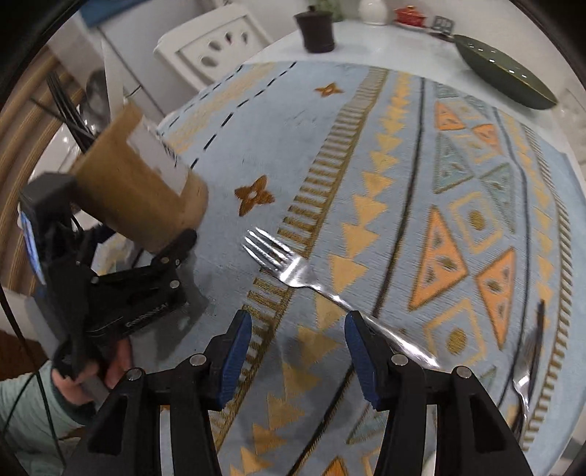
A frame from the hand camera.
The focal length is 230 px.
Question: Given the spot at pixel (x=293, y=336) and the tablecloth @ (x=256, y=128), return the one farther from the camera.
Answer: tablecloth @ (x=256, y=128)

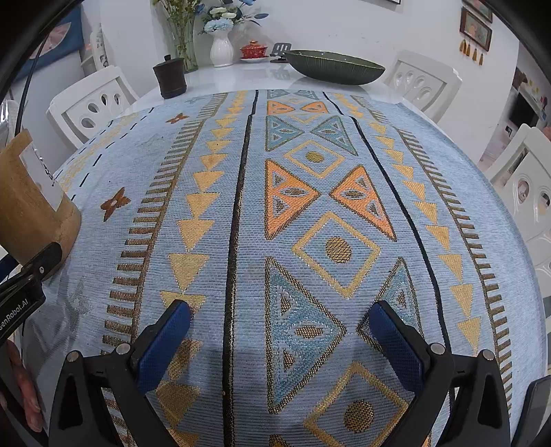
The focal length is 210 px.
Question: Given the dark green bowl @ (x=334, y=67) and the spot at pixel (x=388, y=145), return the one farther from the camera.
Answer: dark green bowl @ (x=334, y=67)

